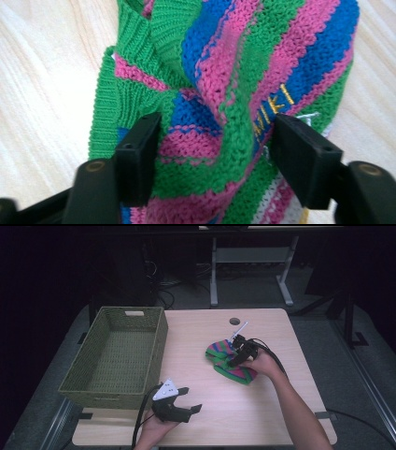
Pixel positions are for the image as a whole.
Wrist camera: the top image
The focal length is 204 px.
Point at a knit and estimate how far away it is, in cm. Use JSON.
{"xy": [234, 84], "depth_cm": 7.0}
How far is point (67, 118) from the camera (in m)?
0.12
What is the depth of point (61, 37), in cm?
12.8
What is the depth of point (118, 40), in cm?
9.8
